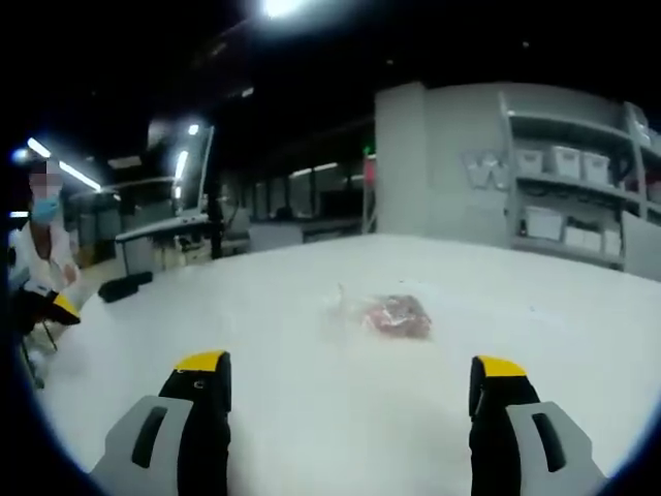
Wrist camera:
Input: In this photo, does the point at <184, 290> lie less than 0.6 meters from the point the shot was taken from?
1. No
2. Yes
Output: 2.
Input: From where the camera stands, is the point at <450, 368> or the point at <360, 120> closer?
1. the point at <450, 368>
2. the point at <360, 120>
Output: 1.
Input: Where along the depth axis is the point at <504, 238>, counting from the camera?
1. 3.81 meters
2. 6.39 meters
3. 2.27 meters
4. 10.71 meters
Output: 3.
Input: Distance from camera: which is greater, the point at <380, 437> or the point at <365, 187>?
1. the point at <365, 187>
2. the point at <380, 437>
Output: 1.
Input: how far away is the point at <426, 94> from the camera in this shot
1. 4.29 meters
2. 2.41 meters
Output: 2.
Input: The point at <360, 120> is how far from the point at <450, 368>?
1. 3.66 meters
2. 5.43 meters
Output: 1.
